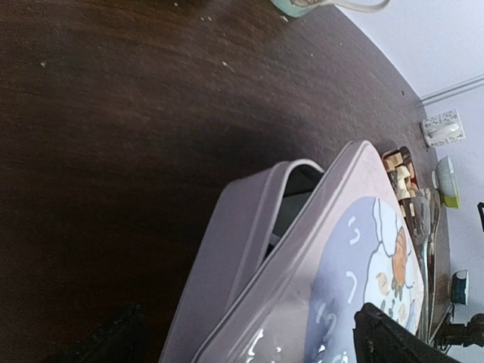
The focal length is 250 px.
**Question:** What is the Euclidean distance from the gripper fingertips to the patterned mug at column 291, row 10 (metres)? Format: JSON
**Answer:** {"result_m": 0.318}

